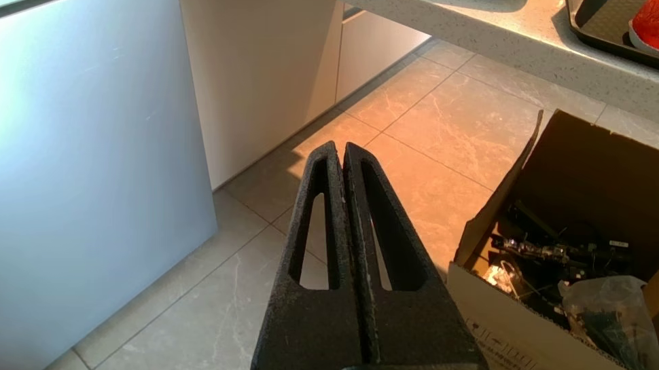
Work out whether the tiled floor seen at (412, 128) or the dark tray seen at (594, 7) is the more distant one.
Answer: Farther: the tiled floor
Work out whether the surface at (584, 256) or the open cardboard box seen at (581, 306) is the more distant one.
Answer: Farther: the surface at (584, 256)
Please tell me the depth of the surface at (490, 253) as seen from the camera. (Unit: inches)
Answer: It's about 46.1in away.
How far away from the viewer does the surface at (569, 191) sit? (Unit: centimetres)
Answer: Around 111.1cm.
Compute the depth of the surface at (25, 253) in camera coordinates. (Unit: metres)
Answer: Approximately 0.751m.
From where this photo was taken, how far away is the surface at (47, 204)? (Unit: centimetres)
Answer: Maybe 73.8cm.
